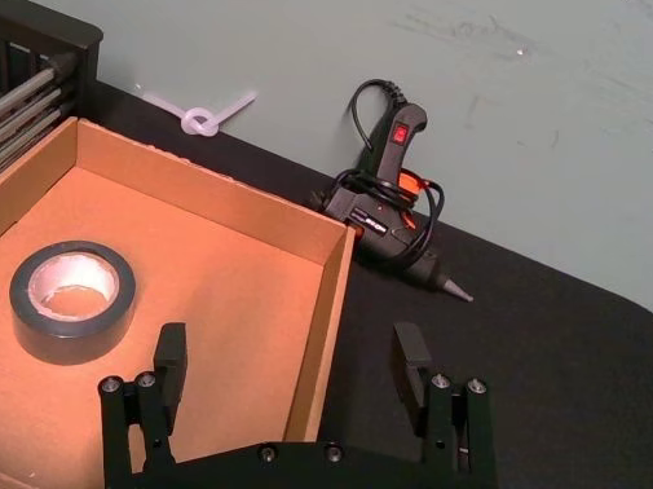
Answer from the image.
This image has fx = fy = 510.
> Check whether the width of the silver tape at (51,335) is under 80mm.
Yes
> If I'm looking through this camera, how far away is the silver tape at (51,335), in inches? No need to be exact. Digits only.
9
